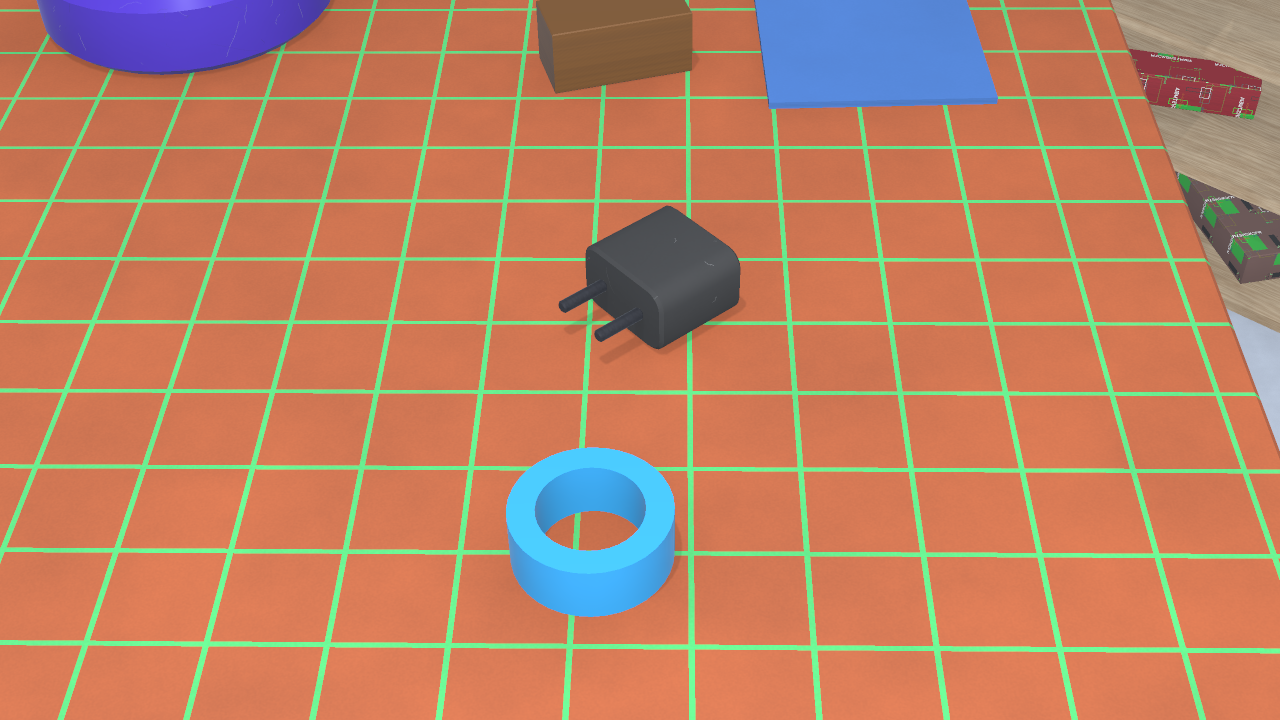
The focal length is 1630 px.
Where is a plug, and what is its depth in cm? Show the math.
Position in the image: (659, 278)
Endpoints: (619, 231), (679, 337)
Size in the image = √((679 − 619)² + (337 − 231)²) = 122 px
Physical size ≈ 4.2 cm
Distance = focal length × physical size / size in the image = 1630 × 4.2 / 122 = 56.1 cm
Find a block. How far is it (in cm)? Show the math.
Position in the image: (612, 40)
Endpoints: (539, 46), (691, 46)
Size in the image = 691 − 539 = 152 px
Physical size ≈ 6.1 cm
Distance = focal length × physical size / size in the image = 1630 × 6.1 / 152 = 65.4 cm
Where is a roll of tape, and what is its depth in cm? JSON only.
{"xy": [596, 571], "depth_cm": 45.0}
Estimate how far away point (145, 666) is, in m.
0.452
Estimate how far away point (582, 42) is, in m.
0.645
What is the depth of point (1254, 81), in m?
1.675
